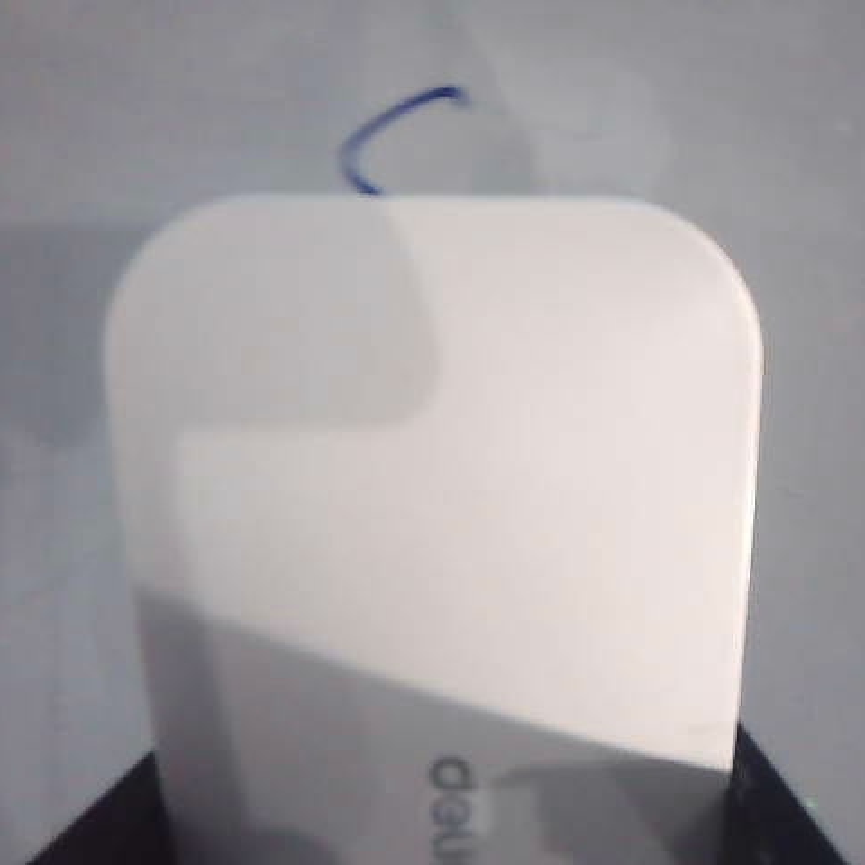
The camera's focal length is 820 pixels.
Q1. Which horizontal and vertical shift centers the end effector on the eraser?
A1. left 0.002 meters and up 0.029 meters

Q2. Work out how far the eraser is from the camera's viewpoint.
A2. about 0.087 meters

